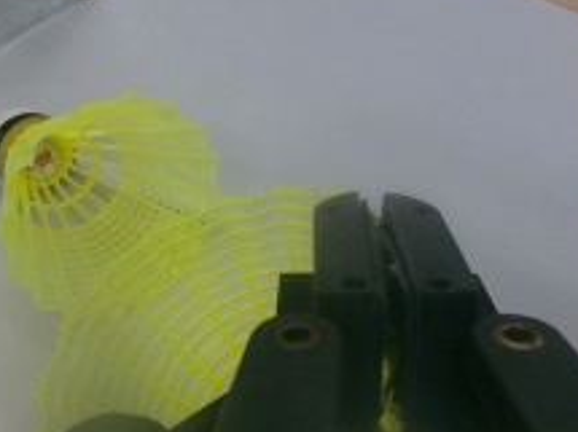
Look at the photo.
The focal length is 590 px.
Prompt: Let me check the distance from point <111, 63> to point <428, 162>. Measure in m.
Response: Straight line: 0.139 m.

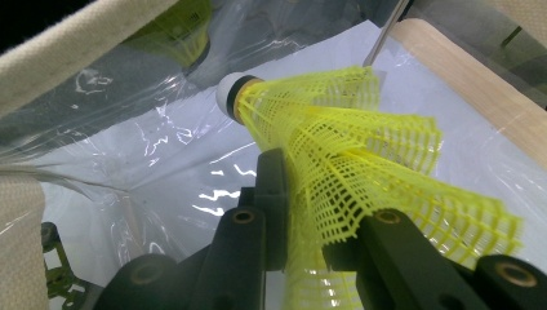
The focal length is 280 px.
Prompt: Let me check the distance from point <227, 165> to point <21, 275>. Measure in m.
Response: Straight line: 0.177 m.

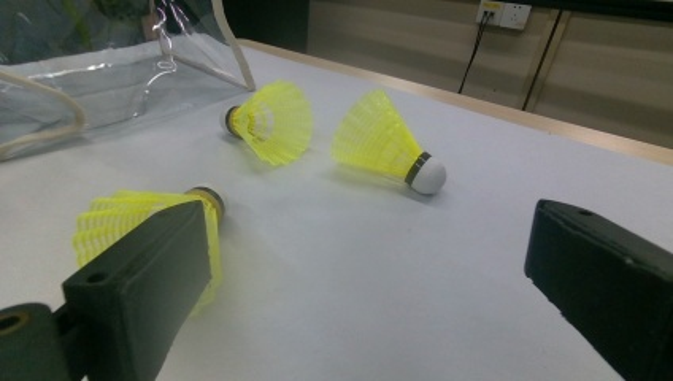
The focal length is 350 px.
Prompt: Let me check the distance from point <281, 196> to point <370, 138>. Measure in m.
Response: Straight line: 0.075 m.

